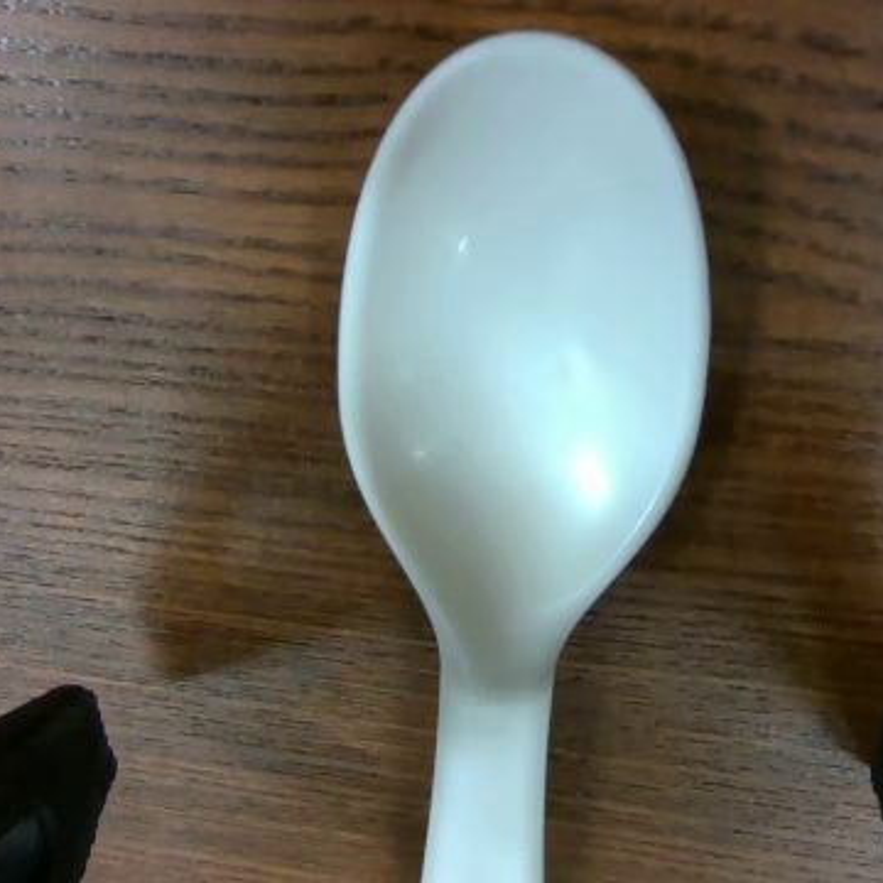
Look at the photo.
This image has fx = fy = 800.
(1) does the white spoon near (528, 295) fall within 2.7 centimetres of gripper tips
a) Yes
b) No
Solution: b
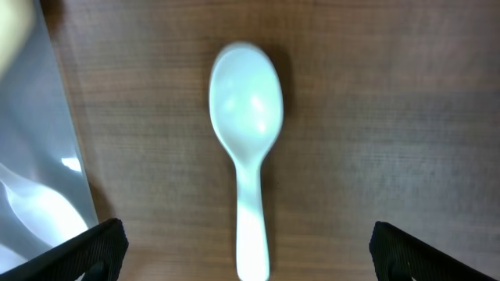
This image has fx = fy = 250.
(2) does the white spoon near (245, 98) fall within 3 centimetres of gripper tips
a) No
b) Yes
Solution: a
